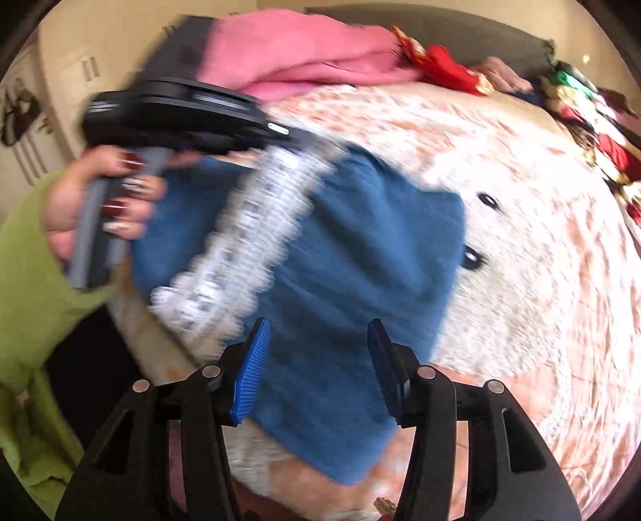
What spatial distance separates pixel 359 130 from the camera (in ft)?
1.11

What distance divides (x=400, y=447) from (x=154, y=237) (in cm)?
25.9

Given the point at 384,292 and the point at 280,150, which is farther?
the point at 280,150

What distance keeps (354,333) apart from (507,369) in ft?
0.38

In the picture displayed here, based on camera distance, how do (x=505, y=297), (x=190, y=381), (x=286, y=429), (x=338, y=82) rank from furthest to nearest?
(x=338, y=82), (x=505, y=297), (x=286, y=429), (x=190, y=381)

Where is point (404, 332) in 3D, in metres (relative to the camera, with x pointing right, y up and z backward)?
(0.052, -0.041, -0.137)

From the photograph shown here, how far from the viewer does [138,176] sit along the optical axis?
0.392 feet

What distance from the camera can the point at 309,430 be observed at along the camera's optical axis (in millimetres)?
120

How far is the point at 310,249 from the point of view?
17.2 cm

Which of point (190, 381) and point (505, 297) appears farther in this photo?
point (505, 297)

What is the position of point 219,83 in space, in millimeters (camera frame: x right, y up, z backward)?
(-217, 396, -401)

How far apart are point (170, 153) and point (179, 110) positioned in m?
0.04

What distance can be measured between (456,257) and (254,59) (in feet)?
1.86

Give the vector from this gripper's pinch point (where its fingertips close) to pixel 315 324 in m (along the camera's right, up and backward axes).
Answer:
(-0.003, -0.001, -0.020)

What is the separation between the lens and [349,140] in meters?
0.32

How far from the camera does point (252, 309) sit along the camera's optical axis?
0.16 meters

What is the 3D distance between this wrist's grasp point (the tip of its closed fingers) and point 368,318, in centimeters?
3.3

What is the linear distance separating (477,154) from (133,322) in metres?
0.50

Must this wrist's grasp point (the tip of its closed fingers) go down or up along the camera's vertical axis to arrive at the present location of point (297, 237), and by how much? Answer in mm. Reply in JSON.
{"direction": "up", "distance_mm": 55}

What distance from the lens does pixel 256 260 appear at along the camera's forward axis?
0.17 metres

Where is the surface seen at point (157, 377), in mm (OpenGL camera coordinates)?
(-144, -102, -169)

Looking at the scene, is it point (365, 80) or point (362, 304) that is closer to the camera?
point (362, 304)

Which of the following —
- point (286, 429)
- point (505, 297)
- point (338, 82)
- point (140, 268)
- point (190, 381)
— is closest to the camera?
point (190, 381)

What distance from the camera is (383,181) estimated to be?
18.9 centimetres

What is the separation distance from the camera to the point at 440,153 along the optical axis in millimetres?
287

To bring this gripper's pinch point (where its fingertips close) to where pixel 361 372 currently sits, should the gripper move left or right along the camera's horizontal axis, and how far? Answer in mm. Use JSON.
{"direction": "right", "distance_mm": 25}

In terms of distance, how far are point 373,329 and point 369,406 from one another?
2.12 inches
